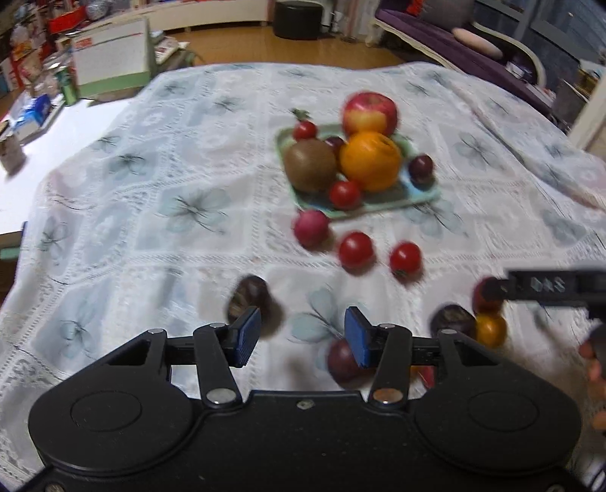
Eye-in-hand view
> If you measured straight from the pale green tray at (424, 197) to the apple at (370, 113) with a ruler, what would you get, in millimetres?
About 123 mm, straight-line.
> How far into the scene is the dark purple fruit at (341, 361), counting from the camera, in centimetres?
Its depth is about 19.8 cm.
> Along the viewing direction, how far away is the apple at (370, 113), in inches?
About 11.9 in.
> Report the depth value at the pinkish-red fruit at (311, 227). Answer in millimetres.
It's roughly 260 mm from the lens.
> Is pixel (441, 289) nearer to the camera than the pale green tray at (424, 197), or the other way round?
Pixel (441, 289) is the nearer one.
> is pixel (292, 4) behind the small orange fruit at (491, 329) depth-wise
yes
